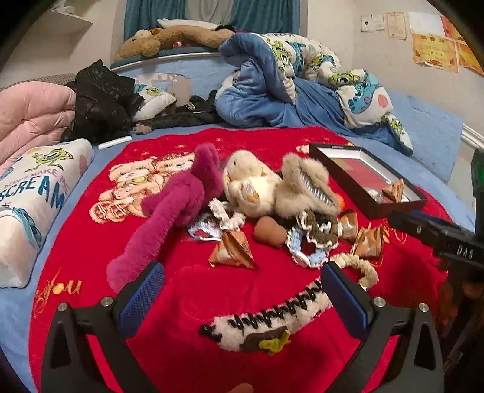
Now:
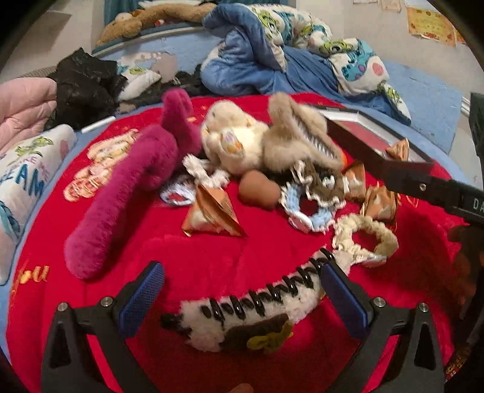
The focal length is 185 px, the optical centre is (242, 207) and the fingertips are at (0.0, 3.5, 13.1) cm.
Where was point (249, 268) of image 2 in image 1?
[261, 293]
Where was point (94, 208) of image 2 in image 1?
[138, 241]
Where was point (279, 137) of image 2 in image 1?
[288, 191]
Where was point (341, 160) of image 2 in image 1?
[338, 206]
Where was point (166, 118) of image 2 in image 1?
[197, 168]
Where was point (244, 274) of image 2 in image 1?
[257, 297]
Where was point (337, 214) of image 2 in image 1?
[330, 253]
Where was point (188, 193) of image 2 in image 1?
[212, 231]
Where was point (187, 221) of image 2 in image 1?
[213, 255]
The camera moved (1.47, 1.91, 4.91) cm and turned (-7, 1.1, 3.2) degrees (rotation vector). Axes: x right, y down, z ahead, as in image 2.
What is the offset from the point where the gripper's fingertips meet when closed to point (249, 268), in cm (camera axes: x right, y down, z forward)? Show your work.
In image 1: (261, 293)
Lens distortion: too large to triangulate
Depth ≈ 13.9 cm
Right of the camera ≈ 0.6 cm
Down from the camera ≈ 4.8 cm
From the fingertips = (right, down, depth) - fingertips = (0.6, 4.8, 13.9) - (0.0, 3.5, 13.1) = (0.6, 1.3, 0.8) cm
If I closed now, would that point be between the fingertips? maybe
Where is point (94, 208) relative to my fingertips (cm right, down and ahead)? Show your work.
In image 1: (138, 241)
Lens distortion: too large to triangulate
Depth ≈ 11.2 cm
Right of the camera ≈ -11.7 cm
Down from the camera ≈ 0.1 cm
From the fingertips = (right, down, depth) - fingertips = (-11.7, 0.1, 11.2) - (0.0, 3.5, 13.1) = (-11.7, -3.4, -1.9) cm
If I closed now, would that point be between the fingertips? no
